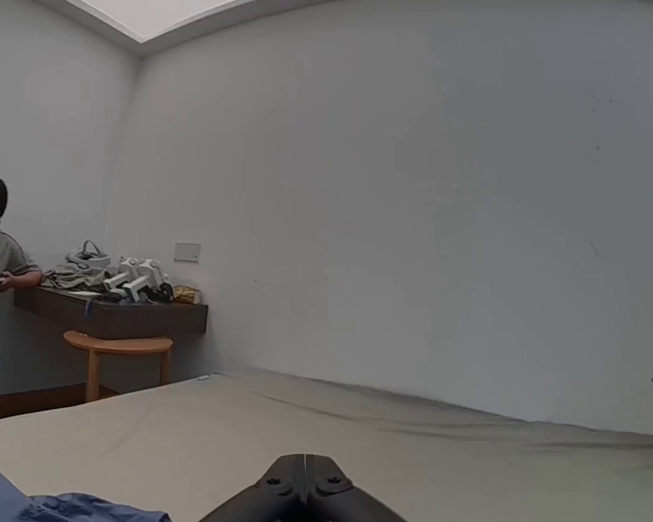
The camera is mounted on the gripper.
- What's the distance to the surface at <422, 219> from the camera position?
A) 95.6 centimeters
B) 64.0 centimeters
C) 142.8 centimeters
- C
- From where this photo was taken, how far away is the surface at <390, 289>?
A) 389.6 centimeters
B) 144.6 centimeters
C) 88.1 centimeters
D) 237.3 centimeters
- B
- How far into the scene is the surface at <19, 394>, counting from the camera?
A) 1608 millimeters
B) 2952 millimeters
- A
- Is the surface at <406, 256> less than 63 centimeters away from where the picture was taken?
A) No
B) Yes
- A
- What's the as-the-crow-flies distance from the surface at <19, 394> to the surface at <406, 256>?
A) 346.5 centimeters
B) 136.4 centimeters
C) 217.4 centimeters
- C
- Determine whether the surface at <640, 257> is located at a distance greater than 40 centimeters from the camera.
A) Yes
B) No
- A
